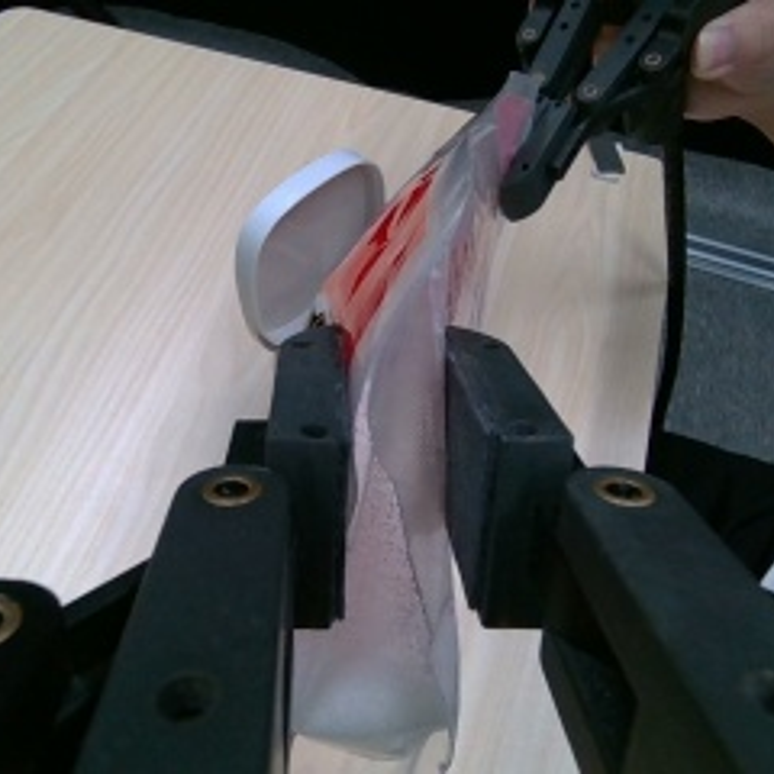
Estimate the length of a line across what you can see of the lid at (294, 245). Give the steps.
True span ≈ 7.6 cm
Endpoints: (246, 320), (354, 152)
Span in pixels = √((354 - 246)² + (320 - 152)²) = 200 px
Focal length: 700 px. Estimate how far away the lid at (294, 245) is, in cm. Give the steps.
Distance = focal length · true span / span in pixels = 700 · 7.6 / 200 = 26.6 cm
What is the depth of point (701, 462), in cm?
48.6
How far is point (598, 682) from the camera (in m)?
0.073
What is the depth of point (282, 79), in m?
0.578
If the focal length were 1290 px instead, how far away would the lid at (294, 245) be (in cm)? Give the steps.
Distance = focal length · true span / span in pixels = 1290 · 7.6 / 200 = 49.0 cm
